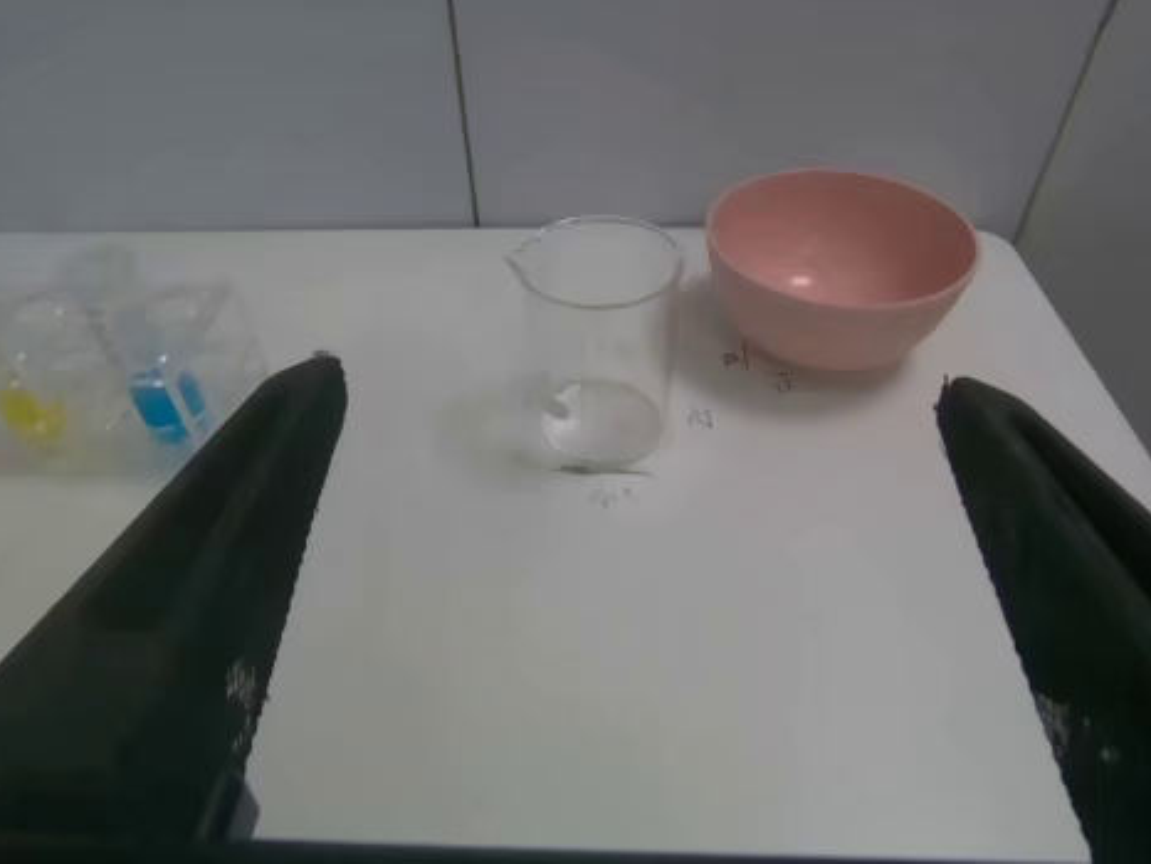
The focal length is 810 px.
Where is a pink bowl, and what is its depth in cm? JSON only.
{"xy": [841, 250], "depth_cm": 50.5}
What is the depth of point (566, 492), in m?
0.407
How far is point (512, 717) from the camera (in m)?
0.323
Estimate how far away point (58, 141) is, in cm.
56.7
